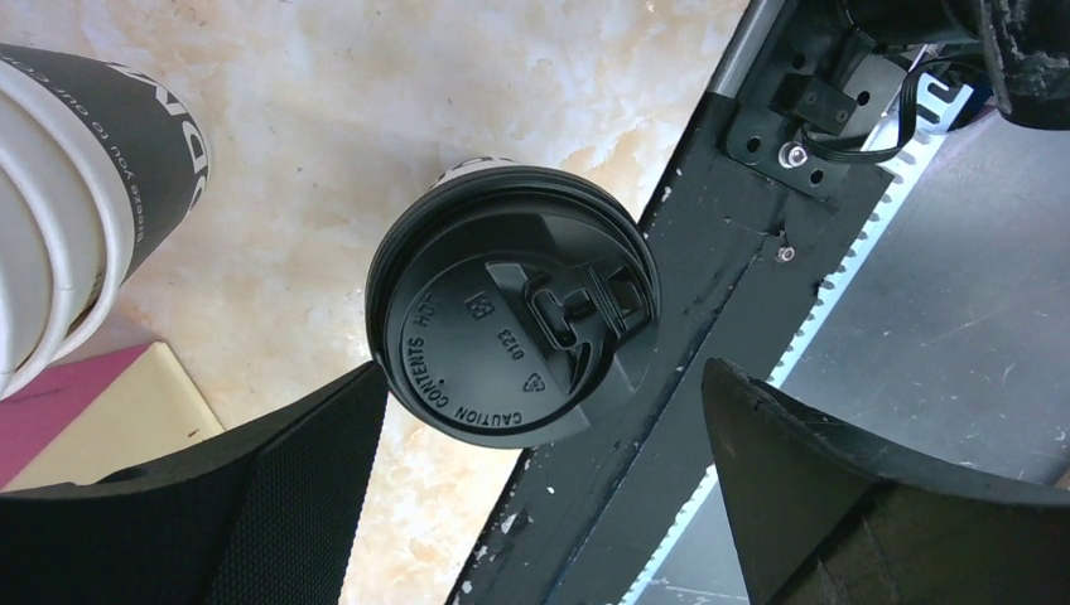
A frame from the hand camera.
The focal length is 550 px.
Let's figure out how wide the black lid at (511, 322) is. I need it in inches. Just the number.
3.2
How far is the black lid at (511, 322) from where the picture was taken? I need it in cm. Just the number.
15.3
